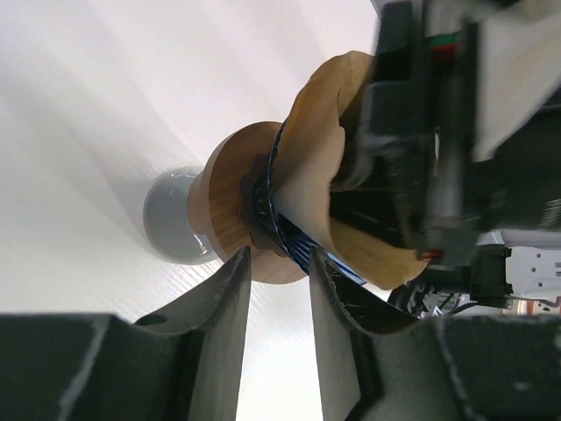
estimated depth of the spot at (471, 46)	0.084m.
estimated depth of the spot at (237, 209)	0.192m.
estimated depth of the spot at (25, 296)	0.237m.
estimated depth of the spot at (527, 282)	0.432m.
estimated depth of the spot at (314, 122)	0.141m.
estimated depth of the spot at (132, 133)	0.294m.
